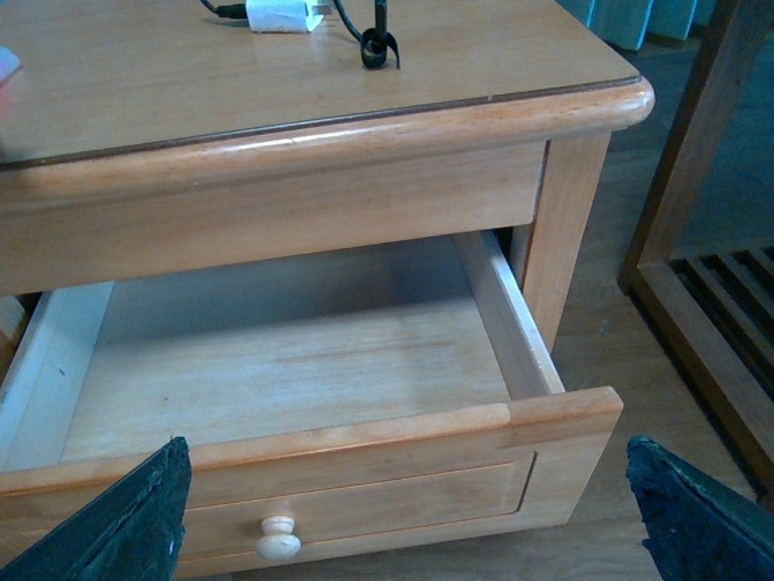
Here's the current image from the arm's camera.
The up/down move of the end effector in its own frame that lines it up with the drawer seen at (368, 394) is 18 cm down.
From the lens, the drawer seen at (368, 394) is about 41 cm away.
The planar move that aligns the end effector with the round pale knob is 5 cm to the left and 18 cm down.
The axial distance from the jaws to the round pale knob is 12 cm.
